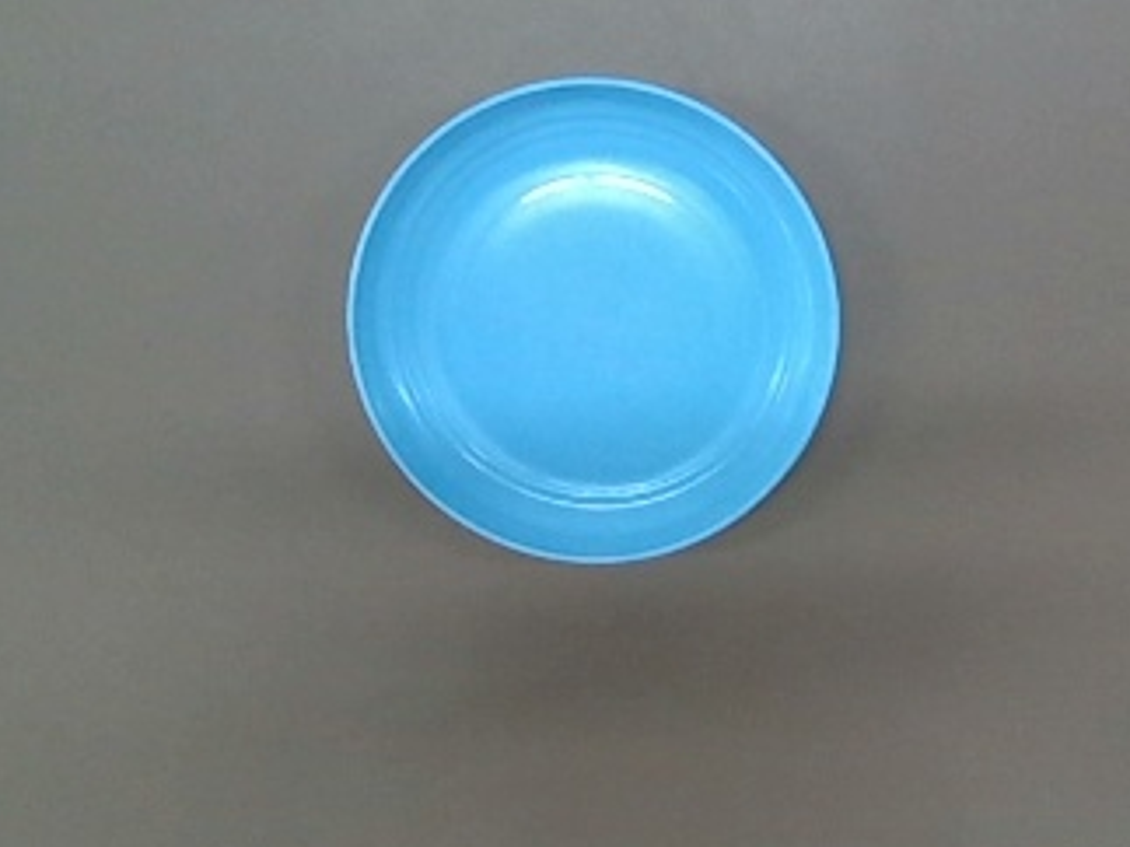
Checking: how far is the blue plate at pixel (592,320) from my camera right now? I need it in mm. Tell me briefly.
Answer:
Maybe 567 mm.
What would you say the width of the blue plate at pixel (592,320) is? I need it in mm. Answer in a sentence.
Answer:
My estimate is 199 mm.
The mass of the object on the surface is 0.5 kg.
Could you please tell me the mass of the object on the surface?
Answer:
The mass of the object is 0.5 kg.
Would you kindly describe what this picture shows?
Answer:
The picture shows an empty, round blue plate on a plain brownish-grey surface, seen from above.
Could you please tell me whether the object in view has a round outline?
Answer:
Yes, the object has a round outline.
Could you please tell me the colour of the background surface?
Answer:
Brownish grey
